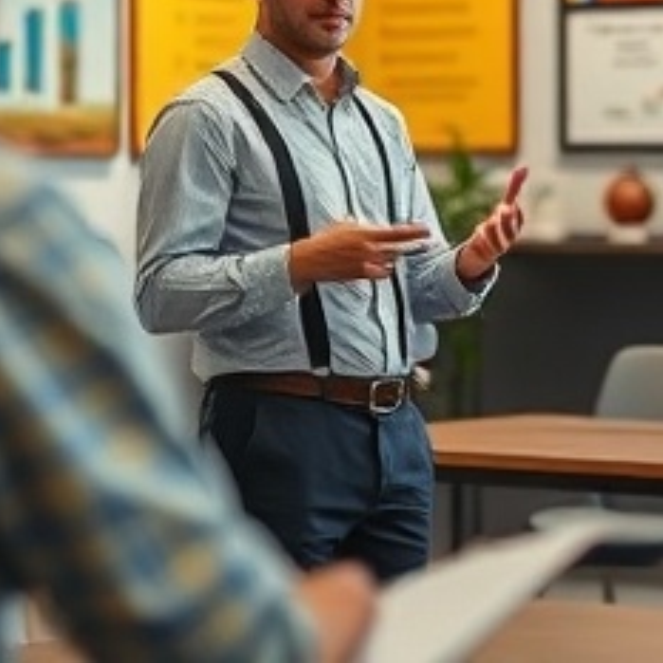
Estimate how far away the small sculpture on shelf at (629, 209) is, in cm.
845.3
